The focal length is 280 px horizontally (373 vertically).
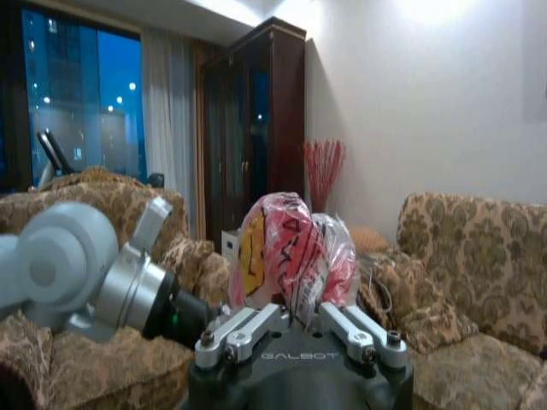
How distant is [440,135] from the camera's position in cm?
185.5

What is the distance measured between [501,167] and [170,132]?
134.52 inches

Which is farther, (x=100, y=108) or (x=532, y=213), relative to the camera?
(x=100, y=108)

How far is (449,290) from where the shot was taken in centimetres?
150.7

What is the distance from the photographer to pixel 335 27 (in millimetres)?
2461

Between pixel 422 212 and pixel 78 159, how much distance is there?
3536mm

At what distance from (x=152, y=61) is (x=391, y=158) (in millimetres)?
2952

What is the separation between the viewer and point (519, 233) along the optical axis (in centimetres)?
133.9

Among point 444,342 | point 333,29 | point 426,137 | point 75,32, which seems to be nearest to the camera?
point 444,342

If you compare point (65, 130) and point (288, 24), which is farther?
point (65, 130)

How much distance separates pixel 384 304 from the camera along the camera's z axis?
1.371 metres

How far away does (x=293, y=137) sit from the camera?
273.4 centimetres

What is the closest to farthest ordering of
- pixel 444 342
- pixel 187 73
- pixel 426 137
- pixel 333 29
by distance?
pixel 444 342
pixel 426 137
pixel 333 29
pixel 187 73

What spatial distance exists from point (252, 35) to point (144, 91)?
61.72 inches

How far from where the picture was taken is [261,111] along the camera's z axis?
106.92 inches

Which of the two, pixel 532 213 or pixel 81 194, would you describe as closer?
pixel 532 213

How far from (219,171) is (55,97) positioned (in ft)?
6.096

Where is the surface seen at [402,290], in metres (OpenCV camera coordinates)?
(0.612, 0.295, 1.359)

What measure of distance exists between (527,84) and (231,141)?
251.4 cm

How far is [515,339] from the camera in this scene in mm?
1292

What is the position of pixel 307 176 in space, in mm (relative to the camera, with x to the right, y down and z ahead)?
(313, -258, 2855)

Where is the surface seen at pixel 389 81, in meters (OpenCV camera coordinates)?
(0.853, -0.731, 2.110)

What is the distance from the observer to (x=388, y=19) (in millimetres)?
2085
